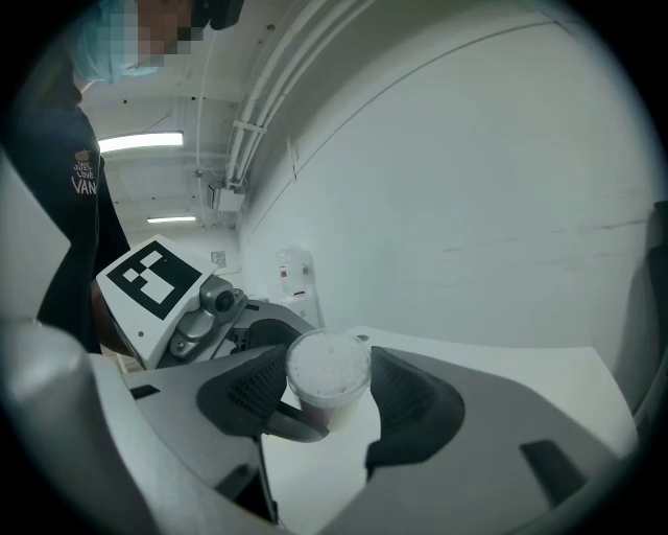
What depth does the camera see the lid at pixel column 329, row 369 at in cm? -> 9.6 cm
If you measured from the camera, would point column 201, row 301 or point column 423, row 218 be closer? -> point column 201, row 301
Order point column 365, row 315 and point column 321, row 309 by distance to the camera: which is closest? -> point column 365, row 315
